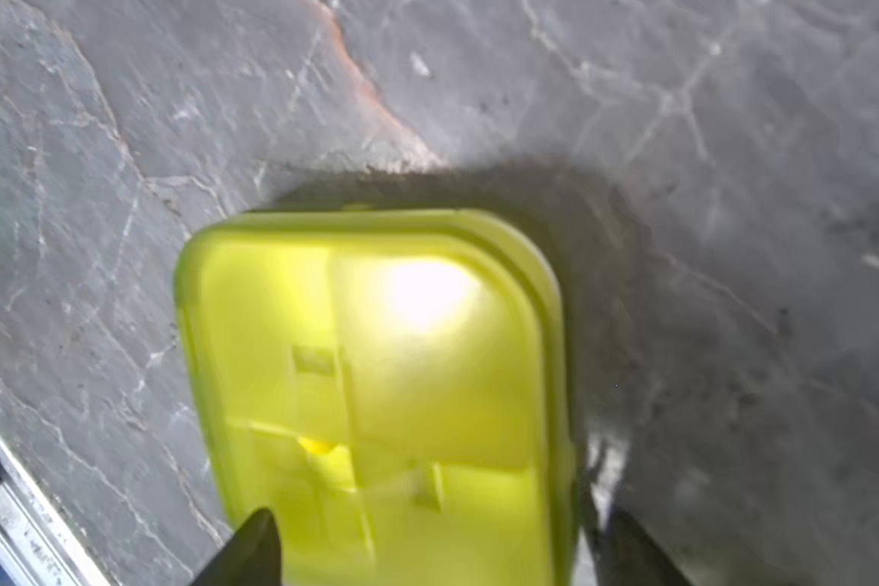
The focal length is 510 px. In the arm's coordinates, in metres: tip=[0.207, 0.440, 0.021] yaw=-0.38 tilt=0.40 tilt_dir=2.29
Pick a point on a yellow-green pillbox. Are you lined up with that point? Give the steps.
Yellow-green pillbox: at (377, 387)
Spot straight below the gripper: (452, 533)
Offset right in the image: about -0.009 m
Offset up in the image: about 0.032 m
Image right, in the arm's axes = (cos(yaw), sin(yaw)) = (cos(-0.38), sin(-0.38)) = (0.929, -0.371)
Image up, in the arm's axes = (-sin(yaw), cos(yaw)) = (0.371, 0.929)
Move = offset right * image right + offset up * image up = -0.009 * (0.929, -0.371) + 0.032 * (0.371, 0.929) = (0.004, 0.033) m
Target = tip + move = (0.207, 0.440) + (0.004, 0.033) = (0.211, 0.473) m
Length of the move = sqrt(0.004^2 + 0.033^2) = 0.033 m
Lined up (within 0.02 m)? 0.033 >= 0.02, so no
